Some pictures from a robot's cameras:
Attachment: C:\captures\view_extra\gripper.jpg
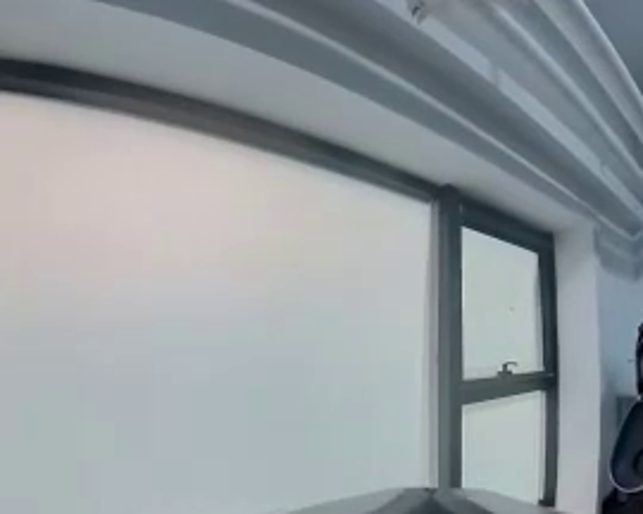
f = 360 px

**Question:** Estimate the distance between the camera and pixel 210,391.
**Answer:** 0.99 metres

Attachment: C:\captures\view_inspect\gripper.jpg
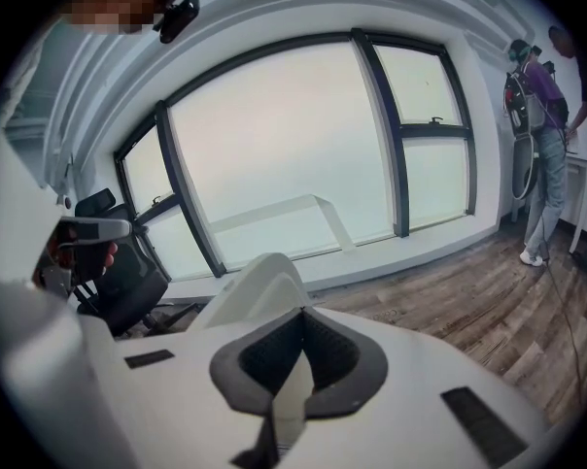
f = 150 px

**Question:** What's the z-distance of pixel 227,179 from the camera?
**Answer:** 1.05 metres

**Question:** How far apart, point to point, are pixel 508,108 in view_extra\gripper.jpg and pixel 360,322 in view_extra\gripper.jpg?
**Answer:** 1.05 metres

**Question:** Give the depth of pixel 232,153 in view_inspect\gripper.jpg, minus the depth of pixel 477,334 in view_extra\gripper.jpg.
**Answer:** -0.54 metres

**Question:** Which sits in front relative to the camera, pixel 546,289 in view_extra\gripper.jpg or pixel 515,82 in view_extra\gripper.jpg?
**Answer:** Pixel 515,82 in view_extra\gripper.jpg

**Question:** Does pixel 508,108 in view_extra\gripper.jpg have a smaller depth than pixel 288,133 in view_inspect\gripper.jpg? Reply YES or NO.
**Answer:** NO

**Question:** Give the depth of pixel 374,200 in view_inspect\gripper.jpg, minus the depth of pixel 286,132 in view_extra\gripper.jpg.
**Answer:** -0.20 metres

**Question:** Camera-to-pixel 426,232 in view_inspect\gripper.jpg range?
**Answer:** 0.94 metres

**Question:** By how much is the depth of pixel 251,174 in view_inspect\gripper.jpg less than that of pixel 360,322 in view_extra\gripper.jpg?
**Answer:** 0.24 metres

